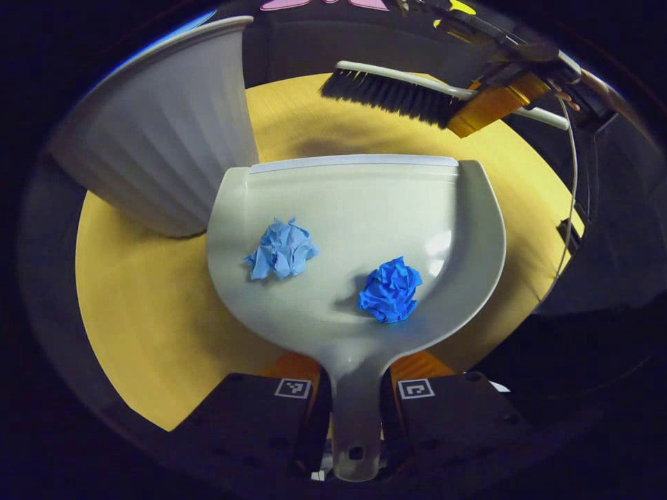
the dustpan at (353, 208) distance from lens = 14.2 centimetres.
the spot at (386, 169) distance from lens = 13.6 centimetres.
the spot at (396, 364) → the dustpan at (353, 208) length = 10.7 centimetres.
the spot at (234, 369) distance from viewpoint = 15.4 centimetres.
